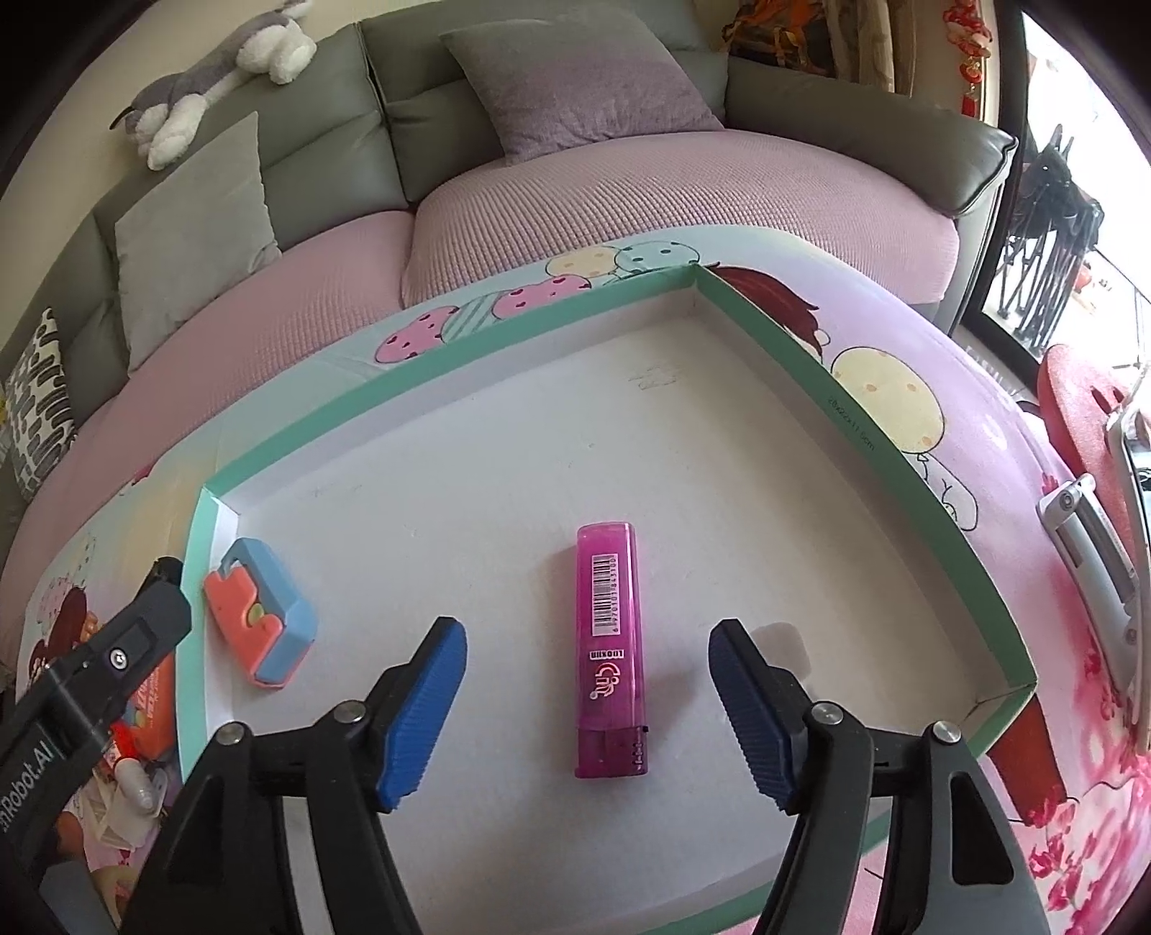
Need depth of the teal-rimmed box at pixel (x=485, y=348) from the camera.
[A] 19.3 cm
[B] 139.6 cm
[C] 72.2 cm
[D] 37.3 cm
A
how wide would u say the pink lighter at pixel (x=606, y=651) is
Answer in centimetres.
1.9 cm
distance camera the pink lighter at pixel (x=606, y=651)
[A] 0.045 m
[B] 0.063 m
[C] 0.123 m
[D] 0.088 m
C
